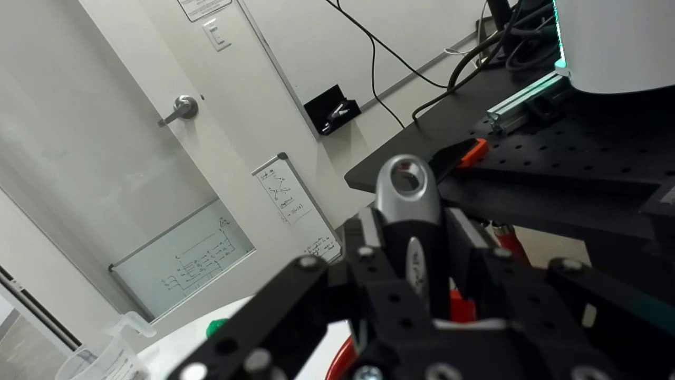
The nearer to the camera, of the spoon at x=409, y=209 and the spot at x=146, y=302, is the spoon at x=409, y=209.
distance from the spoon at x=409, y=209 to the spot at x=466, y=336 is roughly 3 inches
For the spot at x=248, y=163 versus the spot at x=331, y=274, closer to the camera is the spot at x=331, y=274.
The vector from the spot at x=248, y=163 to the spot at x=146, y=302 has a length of 29 inches.
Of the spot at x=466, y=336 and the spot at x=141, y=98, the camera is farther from the spot at x=141, y=98.
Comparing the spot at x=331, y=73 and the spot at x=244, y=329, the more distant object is the spot at x=331, y=73.
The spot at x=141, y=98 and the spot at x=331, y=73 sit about 31 inches from each other.
